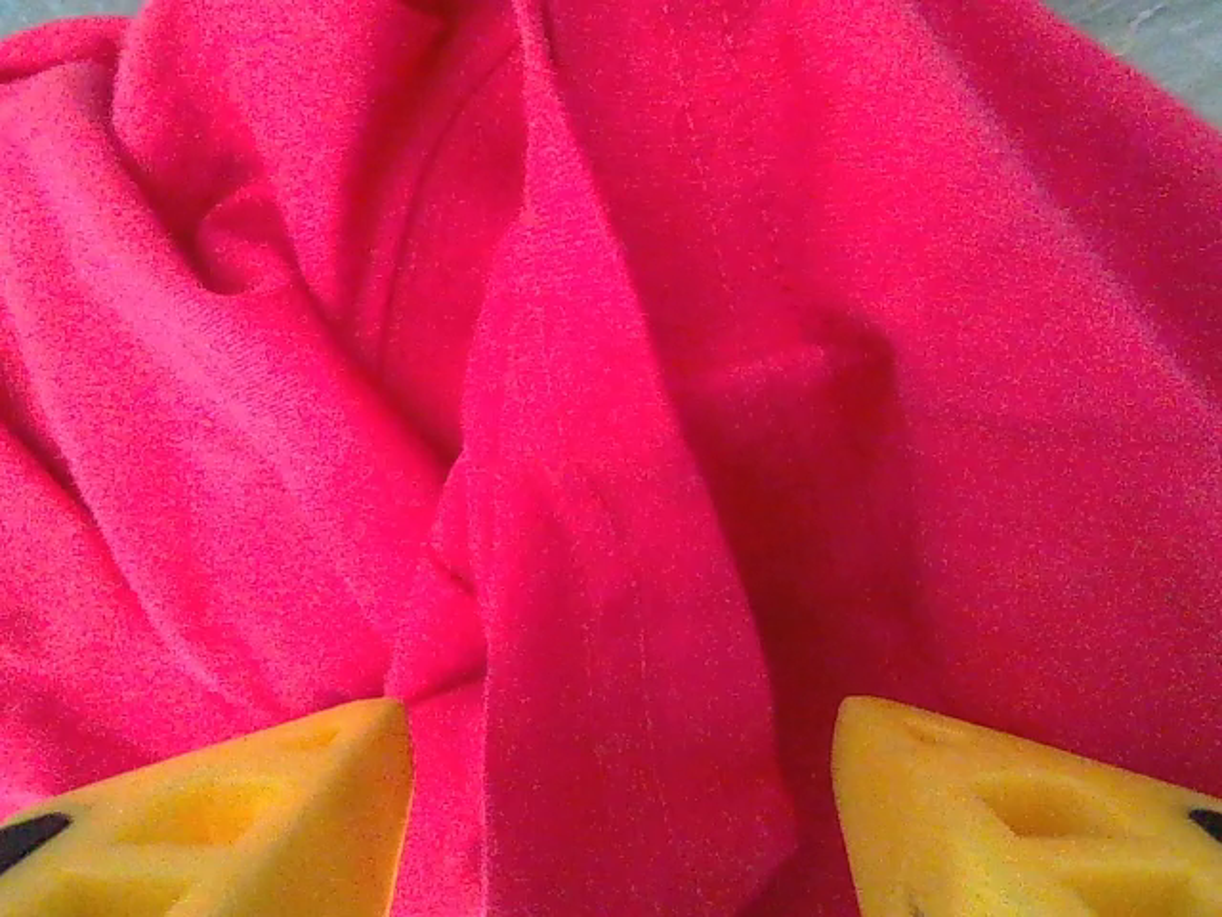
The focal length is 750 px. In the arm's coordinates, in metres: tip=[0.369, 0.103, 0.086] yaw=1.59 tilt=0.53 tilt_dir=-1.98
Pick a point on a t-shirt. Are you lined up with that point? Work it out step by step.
T-shirt: pixel (898, 402)
Spot straight below the gripper: (641, 710)
Error right in the picture: about 0.025 m
Error up in the picture: about 0.038 m
Picture right, in the arm's axes = (cos(yaw), sin(yaw)) = (cos(1.59), sin(1.59)) = (-0.019, 1.000)
Picture up, in the arm's axes = (-sin(yaw), cos(yaw)) = (-1.000, -0.019)
Move = error right * picture right + error up * picture up = 0.025 * (-0.019, 1.000) + 0.038 * (-1.000, -0.019) = (-0.038, 0.024) m
New position = tip + move = (0.369, 0.103) + (-0.038, 0.024) = (0.331, 0.127) m
Length of the move = sqrt((-0.038)^2 + 0.024^2) = 0.045 m
Lined up (within 0.02 m)? 0.045 >= 0.02, so no
